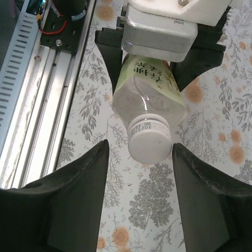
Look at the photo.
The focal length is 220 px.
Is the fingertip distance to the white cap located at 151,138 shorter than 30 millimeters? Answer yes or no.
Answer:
Yes
